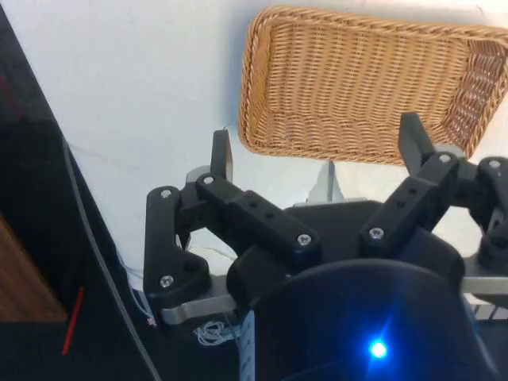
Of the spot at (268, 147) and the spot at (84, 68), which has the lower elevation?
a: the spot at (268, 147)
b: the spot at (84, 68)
b
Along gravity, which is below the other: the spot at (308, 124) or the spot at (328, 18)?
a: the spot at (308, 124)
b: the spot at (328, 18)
a
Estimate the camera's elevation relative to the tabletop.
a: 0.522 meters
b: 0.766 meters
a
